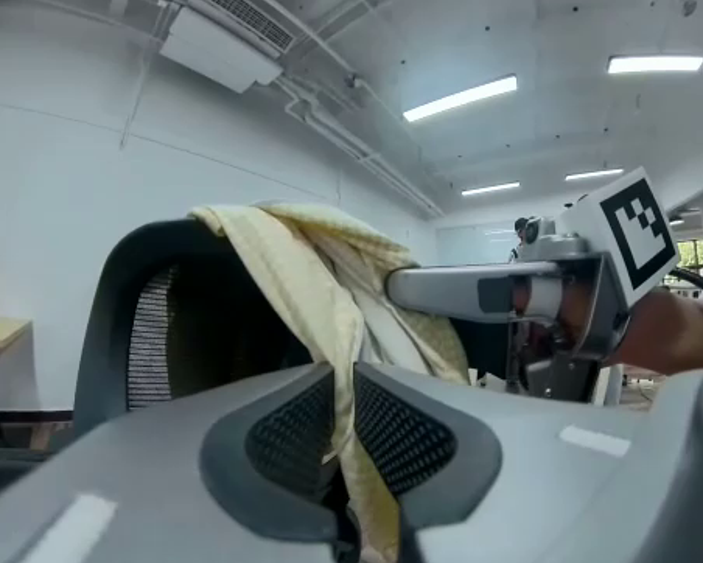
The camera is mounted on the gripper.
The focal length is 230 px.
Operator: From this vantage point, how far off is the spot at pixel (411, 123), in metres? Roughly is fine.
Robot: Roughly 3.43 m from the viewpoint.
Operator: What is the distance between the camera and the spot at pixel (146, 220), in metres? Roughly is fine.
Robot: About 1.42 m from the camera.
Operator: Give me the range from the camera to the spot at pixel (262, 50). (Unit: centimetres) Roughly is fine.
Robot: Close to 131 cm.
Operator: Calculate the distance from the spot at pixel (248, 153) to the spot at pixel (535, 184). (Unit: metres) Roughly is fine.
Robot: 6.01 m
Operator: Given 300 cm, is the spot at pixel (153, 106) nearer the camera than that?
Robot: Yes.
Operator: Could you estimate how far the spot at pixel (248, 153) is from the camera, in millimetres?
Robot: The depth is 2089 mm.
